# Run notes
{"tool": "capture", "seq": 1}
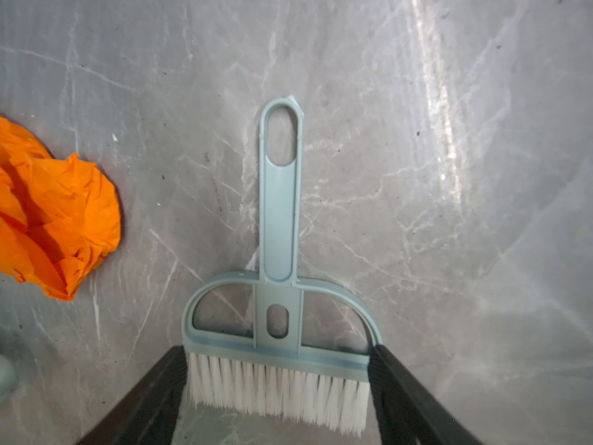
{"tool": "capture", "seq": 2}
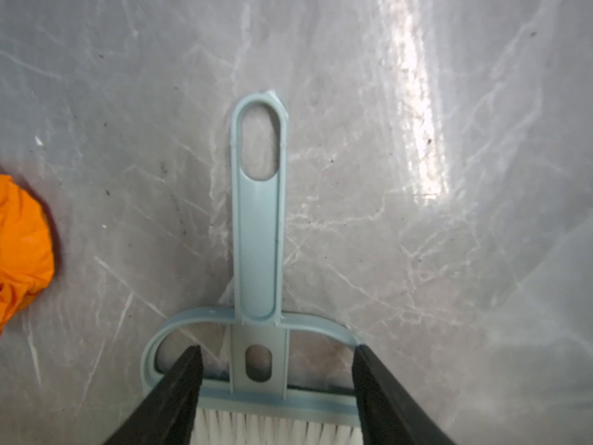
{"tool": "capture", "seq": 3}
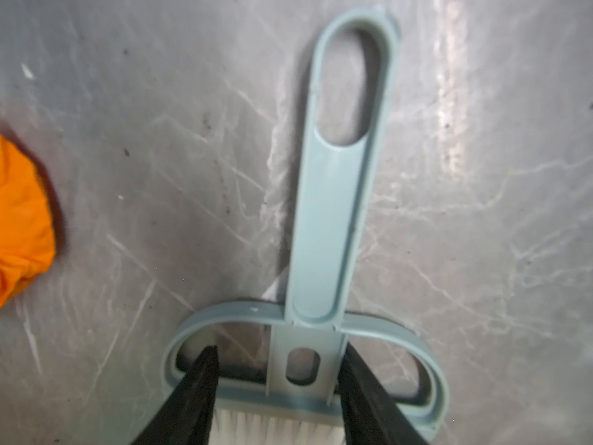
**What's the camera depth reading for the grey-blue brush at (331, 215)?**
The estimated depth of the grey-blue brush at (331, 215) from the camera is 72 millimeters.

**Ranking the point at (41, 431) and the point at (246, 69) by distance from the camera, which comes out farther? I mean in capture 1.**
In terms of distance to the camera, between the point at (41, 431) and the point at (246, 69) the larger belongs to the point at (41, 431).

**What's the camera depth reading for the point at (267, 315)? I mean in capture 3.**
The point at (267, 315) appears at a camera distance of 85 millimeters.

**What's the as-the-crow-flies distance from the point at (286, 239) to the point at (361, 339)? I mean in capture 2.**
The 3D distance between the point at (286, 239) and the point at (361, 339) comes to 53 millimeters.

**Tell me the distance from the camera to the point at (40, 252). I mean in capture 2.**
The point at (40, 252) has a depth from the camera of 90 millimeters.

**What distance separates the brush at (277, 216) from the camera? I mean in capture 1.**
The photo places the brush at (277, 216) at a depth of 118 millimeters.

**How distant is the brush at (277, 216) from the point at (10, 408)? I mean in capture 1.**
As the crow flies, the point at (10, 408) to the brush at (277, 216) is 282 millimeters.

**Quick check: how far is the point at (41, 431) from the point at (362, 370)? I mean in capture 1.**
The vector from the point at (41, 431) to the point at (362, 370) has a length of 271 millimeters.

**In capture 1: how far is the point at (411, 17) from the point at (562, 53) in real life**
Going straight from the point at (562, 53) to the point at (411, 17) covers 52 millimeters.

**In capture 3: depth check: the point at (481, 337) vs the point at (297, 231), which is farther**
Of the two, the point at (481, 337) and the point at (297, 231), the farther is the point at (481, 337).

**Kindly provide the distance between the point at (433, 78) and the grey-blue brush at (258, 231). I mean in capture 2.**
A straight line from the point at (433, 78) to the grey-blue brush at (258, 231) would be 73 millimeters long.

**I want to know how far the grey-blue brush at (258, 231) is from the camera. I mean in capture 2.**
The grey-blue brush at (258, 231) has a depth from the camera of 94 millimeters.

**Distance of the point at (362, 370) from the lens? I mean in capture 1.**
The point at (362, 370) sits 136 millimeters from the camera.

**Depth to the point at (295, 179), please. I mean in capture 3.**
Relative to the camera, the point at (295, 179) sits at a depth of 70 millimeters.

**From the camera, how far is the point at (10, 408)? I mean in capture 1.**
The scene depth at the point at (10, 408) is 192 millimeters.

